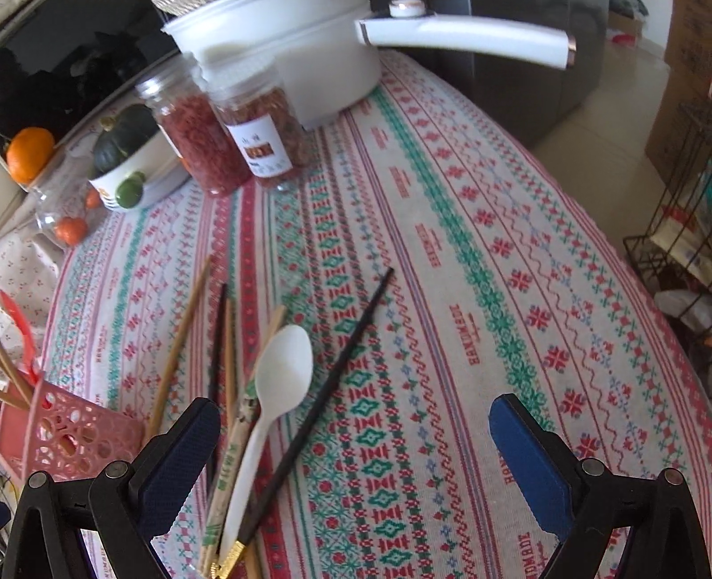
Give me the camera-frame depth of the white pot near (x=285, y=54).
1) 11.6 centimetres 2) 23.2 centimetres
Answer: 2
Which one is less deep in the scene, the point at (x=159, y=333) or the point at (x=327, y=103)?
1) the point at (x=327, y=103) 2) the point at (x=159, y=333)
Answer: 2
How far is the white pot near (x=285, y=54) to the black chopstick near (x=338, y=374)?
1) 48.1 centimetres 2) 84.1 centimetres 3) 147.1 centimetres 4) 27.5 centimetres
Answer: 4
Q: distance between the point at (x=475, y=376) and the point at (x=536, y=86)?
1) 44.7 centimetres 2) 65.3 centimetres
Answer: 2
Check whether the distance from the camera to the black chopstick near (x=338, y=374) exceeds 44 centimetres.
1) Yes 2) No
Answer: 2
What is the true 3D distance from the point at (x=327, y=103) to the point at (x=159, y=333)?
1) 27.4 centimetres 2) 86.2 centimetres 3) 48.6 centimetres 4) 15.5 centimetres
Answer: 1
